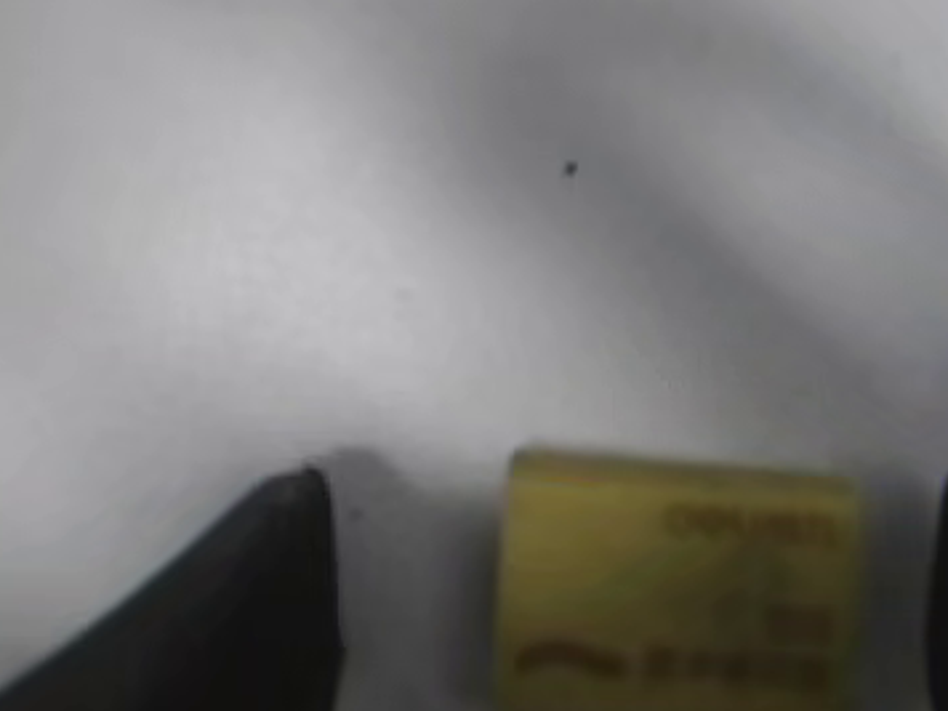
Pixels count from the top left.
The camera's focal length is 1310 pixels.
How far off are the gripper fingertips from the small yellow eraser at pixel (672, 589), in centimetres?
0.5 cm.
